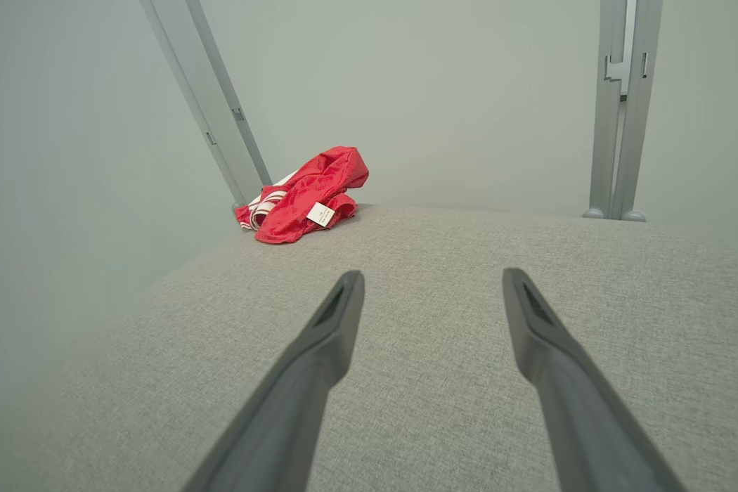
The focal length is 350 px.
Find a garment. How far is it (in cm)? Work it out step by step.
Position in the image: (334, 173)
Opposite edges: (256, 232), (366, 167)
Size in the image = √((366 − 256)² + (232 − 167)²) = 128 px
Physical size ≈ 19.1 cm
Distance from the camera = focal length × physical size / size in the image = 350 × 19.1 / 128 = 52.2 cm
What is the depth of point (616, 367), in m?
0.21
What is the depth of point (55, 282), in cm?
74.9
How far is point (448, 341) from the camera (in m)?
0.25
